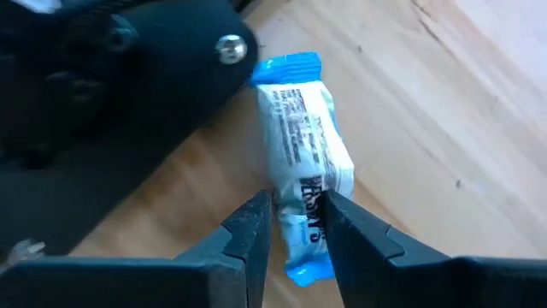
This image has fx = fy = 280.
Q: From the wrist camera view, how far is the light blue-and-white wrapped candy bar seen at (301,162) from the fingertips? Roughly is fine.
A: The light blue-and-white wrapped candy bar seen at (301,162) is 0.02 m away.
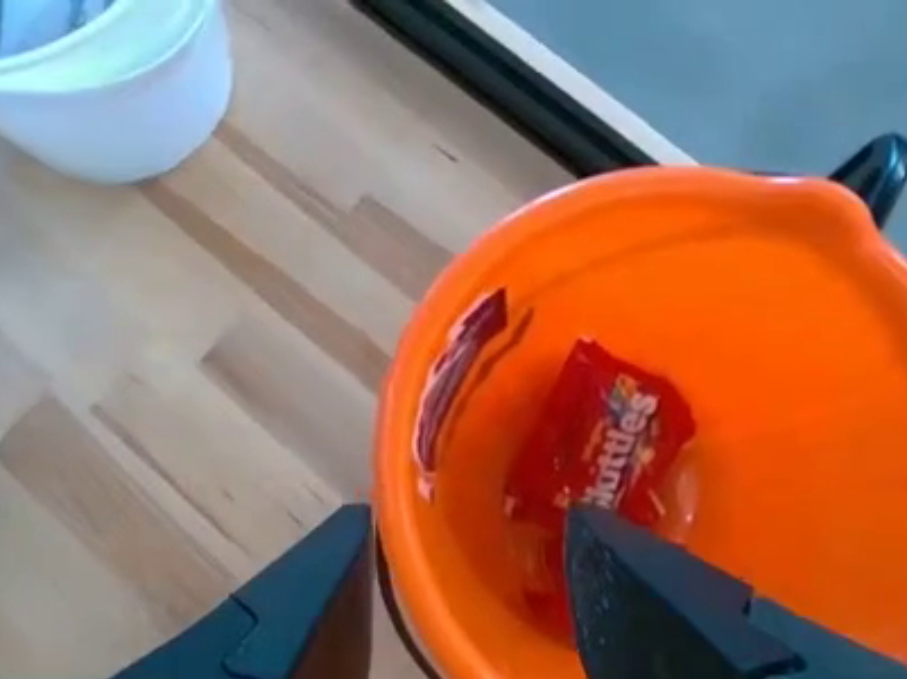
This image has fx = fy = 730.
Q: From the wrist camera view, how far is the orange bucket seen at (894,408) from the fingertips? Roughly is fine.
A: The orange bucket seen at (894,408) is 0.17 m away.
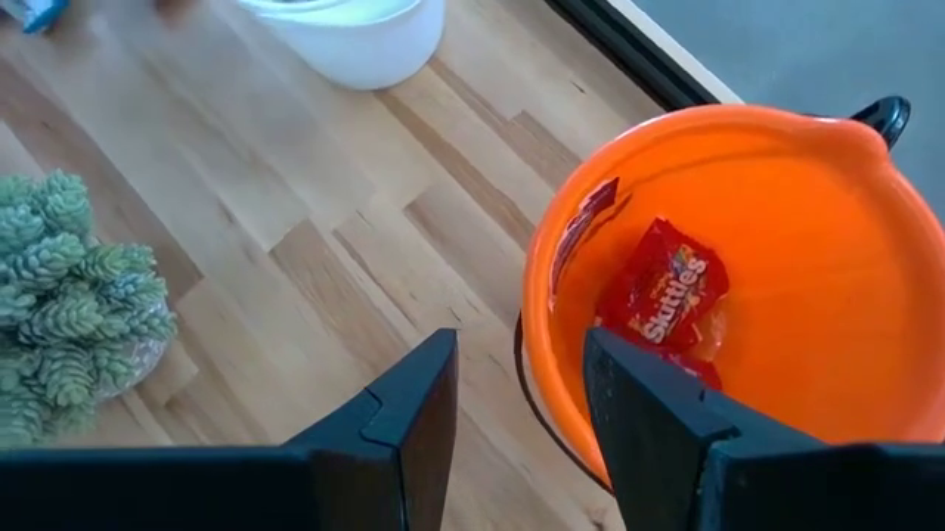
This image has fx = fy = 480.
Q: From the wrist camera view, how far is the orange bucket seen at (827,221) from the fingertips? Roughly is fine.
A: The orange bucket seen at (827,221) is 0.19 m away.
